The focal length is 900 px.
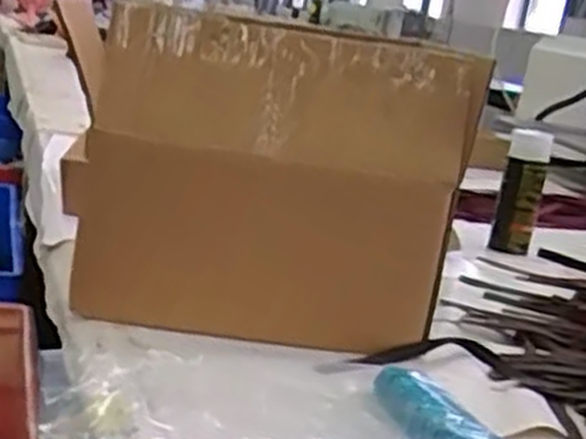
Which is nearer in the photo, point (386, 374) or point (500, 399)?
point (386, 374)

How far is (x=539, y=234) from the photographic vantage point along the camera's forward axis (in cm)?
167.4

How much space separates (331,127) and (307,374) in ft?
0.81

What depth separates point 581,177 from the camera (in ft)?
8.15

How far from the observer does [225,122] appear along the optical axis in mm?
922

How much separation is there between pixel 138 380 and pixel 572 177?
197.0 cm

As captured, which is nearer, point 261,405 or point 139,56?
point 261,405

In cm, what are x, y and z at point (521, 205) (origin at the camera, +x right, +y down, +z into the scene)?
(38.9, -2.2, 158.7)

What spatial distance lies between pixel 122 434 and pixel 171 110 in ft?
1.19

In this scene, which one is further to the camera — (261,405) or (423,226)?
(423,226)

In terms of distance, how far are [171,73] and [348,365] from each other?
0.34 meters

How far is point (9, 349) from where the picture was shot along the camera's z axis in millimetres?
1759

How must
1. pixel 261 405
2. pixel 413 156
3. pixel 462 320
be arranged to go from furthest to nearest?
pixel 462 320 → pixel 413 156 → pixel 261 405

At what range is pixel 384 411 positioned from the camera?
0.79 m

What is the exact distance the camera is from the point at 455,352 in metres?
0.97

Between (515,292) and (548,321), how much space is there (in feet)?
0.40

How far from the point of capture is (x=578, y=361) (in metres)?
1.02

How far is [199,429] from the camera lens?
2.340 feet

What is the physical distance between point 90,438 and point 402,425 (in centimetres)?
25.7

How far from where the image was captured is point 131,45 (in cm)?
90.8

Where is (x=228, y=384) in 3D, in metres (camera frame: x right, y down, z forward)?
(-0.058, 0.147, 0.798)

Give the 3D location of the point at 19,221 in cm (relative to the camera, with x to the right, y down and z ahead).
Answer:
(-73.7, 0.4, 238.4)

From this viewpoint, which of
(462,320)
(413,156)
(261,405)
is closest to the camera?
(261,405)
